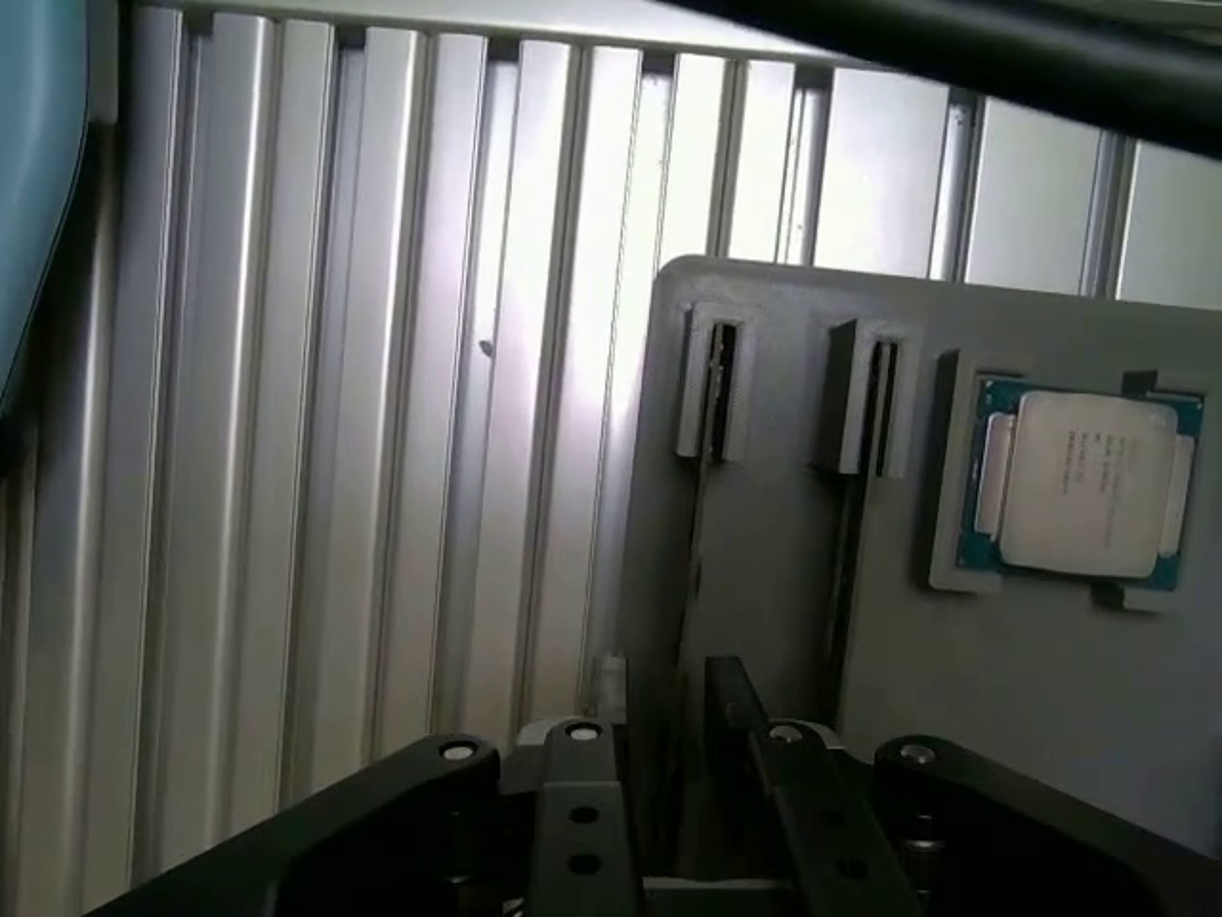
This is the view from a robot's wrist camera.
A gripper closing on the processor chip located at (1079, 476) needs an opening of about 5 cm.
